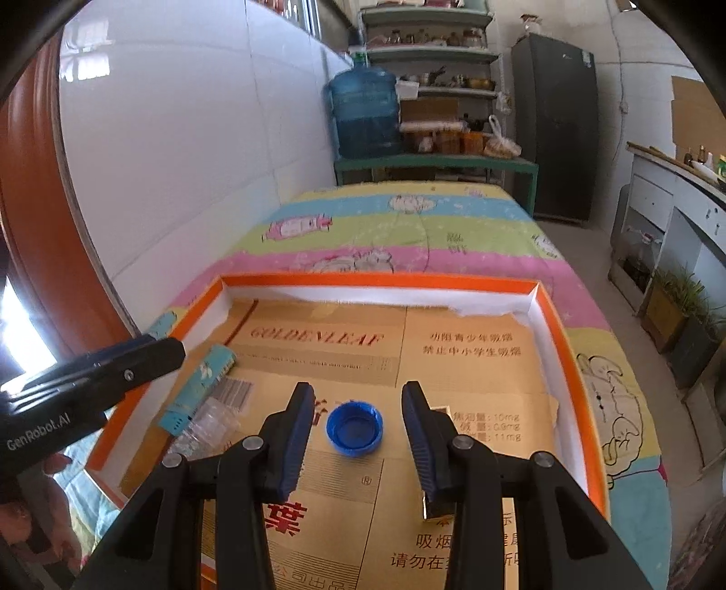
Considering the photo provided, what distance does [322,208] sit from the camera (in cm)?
50.4

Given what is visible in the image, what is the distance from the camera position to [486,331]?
0.663 feet

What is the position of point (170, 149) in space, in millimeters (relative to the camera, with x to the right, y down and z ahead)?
(-262, -231, 265)

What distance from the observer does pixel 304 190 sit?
28.48 inches

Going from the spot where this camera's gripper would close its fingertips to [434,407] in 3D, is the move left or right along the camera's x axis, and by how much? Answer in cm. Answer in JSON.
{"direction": "right", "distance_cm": 4.4}

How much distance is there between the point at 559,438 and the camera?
0.125 metres

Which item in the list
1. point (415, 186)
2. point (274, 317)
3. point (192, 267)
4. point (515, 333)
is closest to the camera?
point (515, 333)

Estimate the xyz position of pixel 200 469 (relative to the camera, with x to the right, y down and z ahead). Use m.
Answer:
(-0.050, 0.047, 0.067)

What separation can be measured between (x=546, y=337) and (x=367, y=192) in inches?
19.26

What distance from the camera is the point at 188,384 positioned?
17.5cm

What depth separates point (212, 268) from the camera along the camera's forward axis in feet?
1.189

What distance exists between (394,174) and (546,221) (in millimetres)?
1192

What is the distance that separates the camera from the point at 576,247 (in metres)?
1.343

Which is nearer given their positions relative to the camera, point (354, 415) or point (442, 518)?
point (442, 518)

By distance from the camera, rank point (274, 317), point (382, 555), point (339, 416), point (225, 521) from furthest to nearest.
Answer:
point (274, 317)
point (339, 416)
point (382, 555)
point (225, 521)

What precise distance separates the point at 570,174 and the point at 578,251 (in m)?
0.680

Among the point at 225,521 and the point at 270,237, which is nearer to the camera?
the point at 225,521

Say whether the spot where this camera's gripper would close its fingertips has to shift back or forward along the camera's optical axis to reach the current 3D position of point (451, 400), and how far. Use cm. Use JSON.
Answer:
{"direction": "forward", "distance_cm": 3.2}

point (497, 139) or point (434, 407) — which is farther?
point (497, 139)

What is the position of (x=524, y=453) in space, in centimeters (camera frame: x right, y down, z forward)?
(9.3, 7.8, 12.4)

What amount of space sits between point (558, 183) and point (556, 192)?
0.076 metres

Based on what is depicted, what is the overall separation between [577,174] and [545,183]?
12.58 inches

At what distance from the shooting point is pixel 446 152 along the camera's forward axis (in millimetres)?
934

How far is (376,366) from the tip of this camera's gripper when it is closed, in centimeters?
6.2

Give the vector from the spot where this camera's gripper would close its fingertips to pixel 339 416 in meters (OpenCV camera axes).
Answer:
(-0.013, 0.019, 0.020)

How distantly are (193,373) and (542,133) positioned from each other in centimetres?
220.3

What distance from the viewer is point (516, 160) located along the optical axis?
2.800ft
